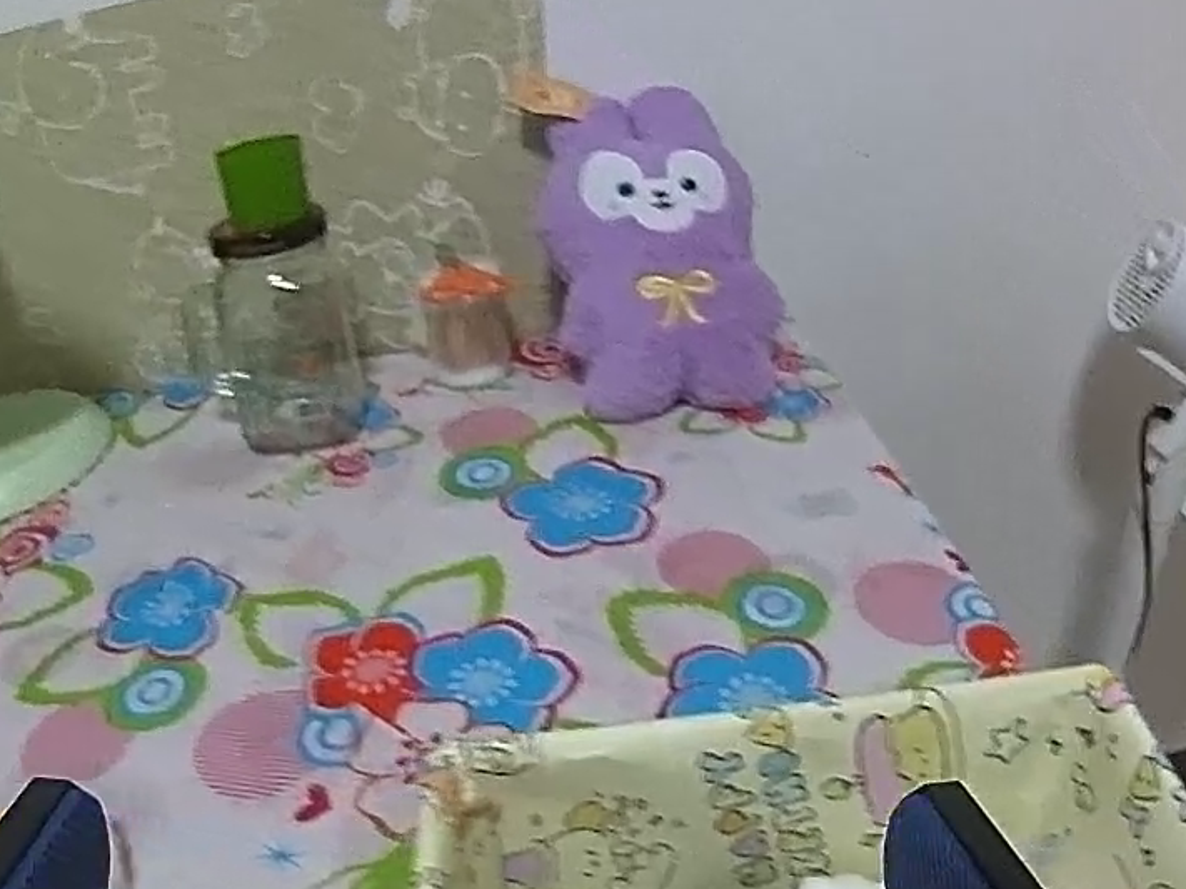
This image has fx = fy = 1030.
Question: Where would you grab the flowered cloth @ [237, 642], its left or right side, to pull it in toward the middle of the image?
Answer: right

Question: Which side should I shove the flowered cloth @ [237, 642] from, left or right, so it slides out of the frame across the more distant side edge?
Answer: left

